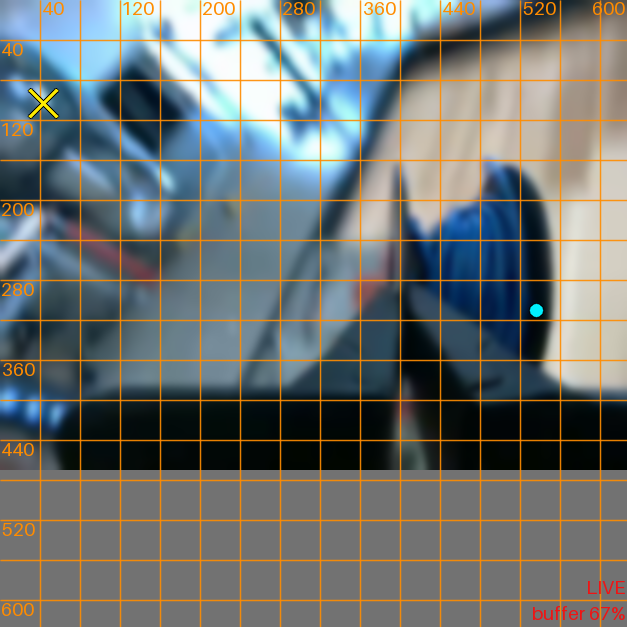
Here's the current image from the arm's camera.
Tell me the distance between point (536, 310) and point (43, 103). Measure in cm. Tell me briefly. I'd say 363.4 centimetres.
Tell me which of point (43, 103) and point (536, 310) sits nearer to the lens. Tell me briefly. Closer: point (536, 310)
